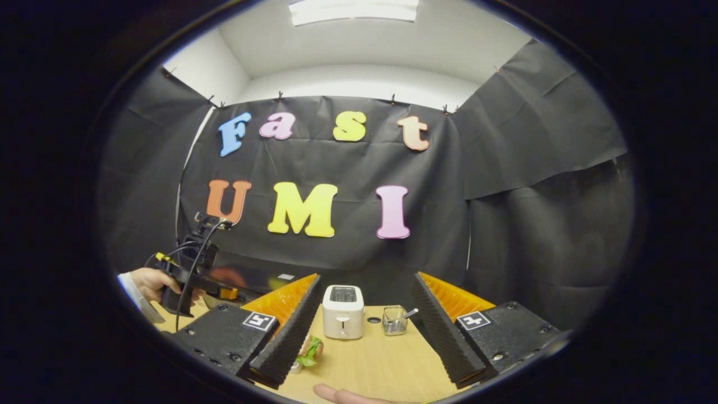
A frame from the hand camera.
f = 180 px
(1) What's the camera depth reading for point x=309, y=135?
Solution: ~38.4 in
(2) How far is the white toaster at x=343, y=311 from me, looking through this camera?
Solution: ~17.4 in
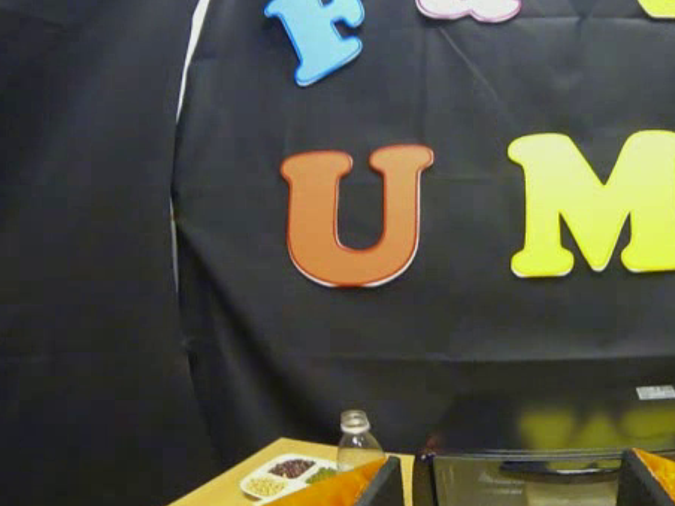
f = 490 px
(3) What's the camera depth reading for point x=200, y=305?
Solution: ~40.7 in
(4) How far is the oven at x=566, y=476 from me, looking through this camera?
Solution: ~13.2 in
